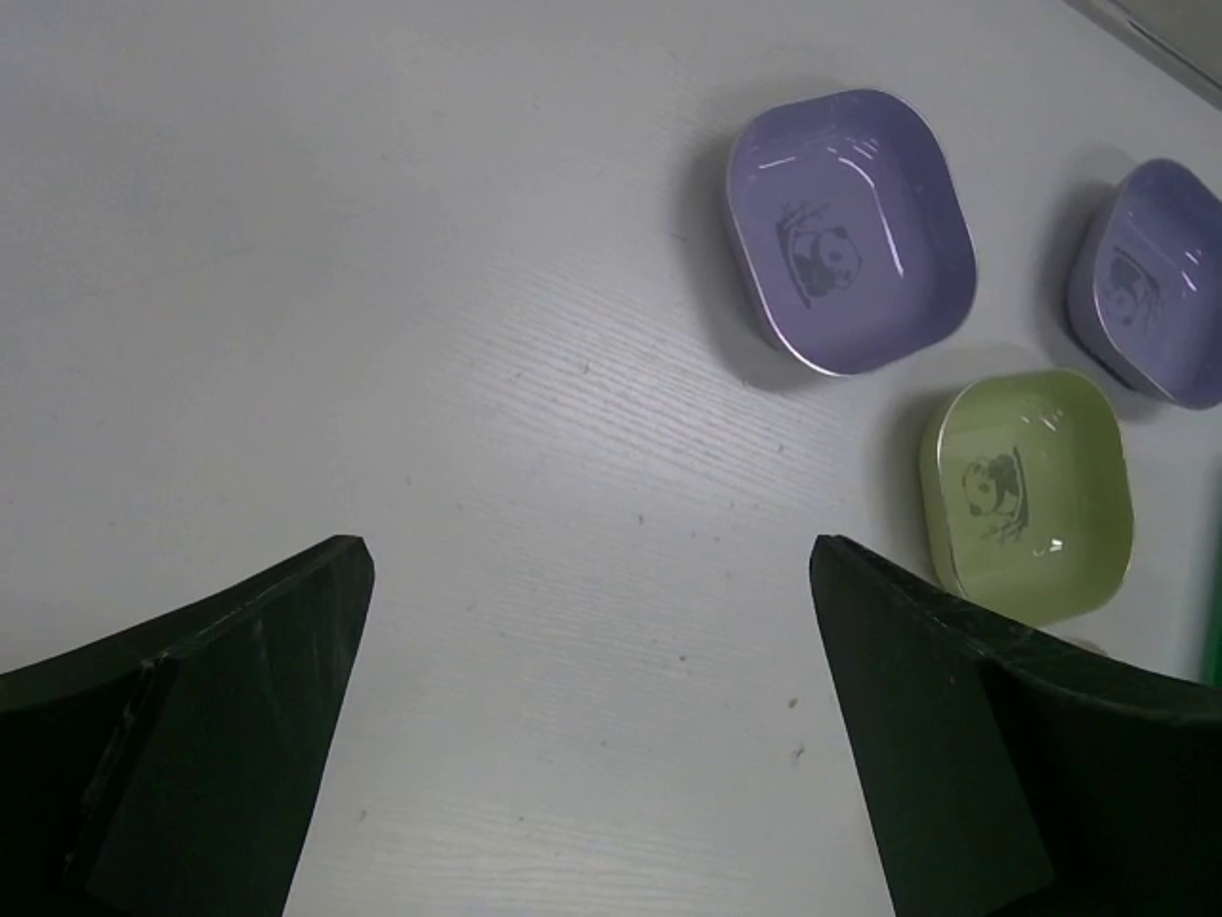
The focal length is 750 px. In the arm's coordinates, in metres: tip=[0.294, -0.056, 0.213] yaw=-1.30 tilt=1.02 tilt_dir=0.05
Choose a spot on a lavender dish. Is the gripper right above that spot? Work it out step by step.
Lavender dish: at (850, 237)
Where the gripper would land: (452, 545)
Gap right in the picture ≈ 0.217 m
Gap up in the picture ≈ 0.170 m
Picture right, in the arm's axes = (cos(yaw), sin(yaw)) = (cos(-1.30), sin(-1.30)) = (0.267, -0.964)
Picture up, in the arm's axes = (-sin(yaw), cos(yaw)) = (0.964, 0.267)
Move = gap right × picture right + gap up × picture up = 0.217 × (0.267, -0.964) + 0.170 × (0.964, 0.267) = (0.222, -0.164) m
New position = tip + move = (0.294, -0.056) + (0.222, -0.164) = (0.516, -0.220) m
Length of the move = √(0.222² + (-0.164)²) = 0.276 m
Lined up (within 0.02 m)? 0.276 ≥ 0.02, so no
